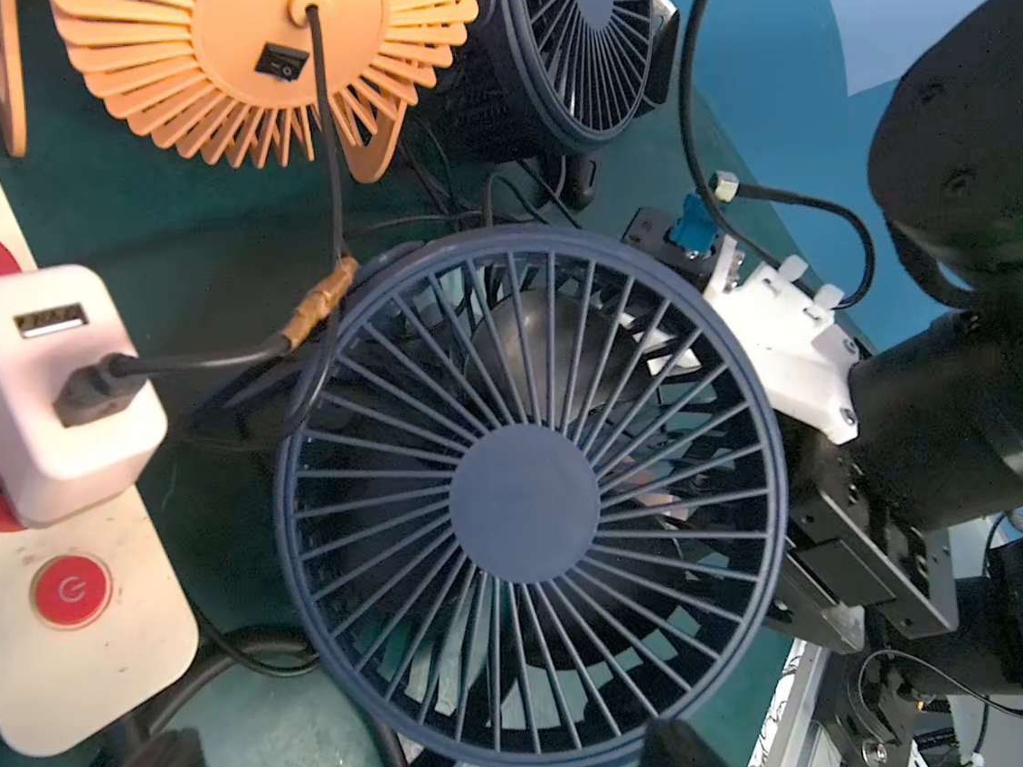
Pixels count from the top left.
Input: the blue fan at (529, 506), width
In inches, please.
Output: 4.6 inches
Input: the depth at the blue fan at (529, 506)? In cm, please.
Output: It's 14.5 centimetres away.
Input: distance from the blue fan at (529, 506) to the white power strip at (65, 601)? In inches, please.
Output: Roughly 4.3 inches.
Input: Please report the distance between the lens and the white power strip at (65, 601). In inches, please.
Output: 5.5 inches or so.
